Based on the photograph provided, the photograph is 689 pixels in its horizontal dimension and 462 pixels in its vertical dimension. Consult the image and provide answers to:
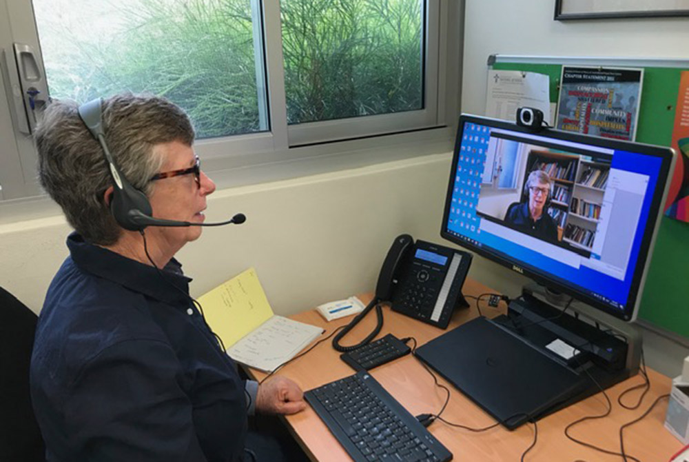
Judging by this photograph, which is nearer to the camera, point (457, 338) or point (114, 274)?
point (114, 274)

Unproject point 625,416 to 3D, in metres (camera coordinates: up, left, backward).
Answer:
(-0.40, -0.60, -1.18)

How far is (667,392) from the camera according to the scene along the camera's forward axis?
1256mm

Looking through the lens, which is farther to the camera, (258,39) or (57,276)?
(258,39)

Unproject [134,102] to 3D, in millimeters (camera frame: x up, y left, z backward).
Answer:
(227, 372, -975)

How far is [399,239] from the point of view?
173cm

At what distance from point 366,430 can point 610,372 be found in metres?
0.60

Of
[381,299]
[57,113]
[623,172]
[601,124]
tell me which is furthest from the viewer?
[381,299]

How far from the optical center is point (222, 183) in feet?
5.26

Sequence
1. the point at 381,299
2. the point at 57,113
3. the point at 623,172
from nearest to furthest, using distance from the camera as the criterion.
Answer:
the point at 57,113, the point at 623,172, the point at 381,299

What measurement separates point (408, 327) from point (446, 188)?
1.96ft

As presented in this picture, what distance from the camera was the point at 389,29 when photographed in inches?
74.2

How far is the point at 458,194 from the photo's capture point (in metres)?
1.57

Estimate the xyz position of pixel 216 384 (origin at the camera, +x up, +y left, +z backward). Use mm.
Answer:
(-294, 245, -1059)

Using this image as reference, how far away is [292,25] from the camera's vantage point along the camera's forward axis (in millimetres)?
1688

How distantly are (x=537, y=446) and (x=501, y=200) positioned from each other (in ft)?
1.98

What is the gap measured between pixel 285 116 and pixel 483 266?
0.87 metres

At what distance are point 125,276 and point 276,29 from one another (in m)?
0.94

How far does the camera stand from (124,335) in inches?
34.7

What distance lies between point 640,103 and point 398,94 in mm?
844

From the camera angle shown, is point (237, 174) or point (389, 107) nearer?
point (237, 174)

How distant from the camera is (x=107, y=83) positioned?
146 cm

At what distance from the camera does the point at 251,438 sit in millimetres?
1440
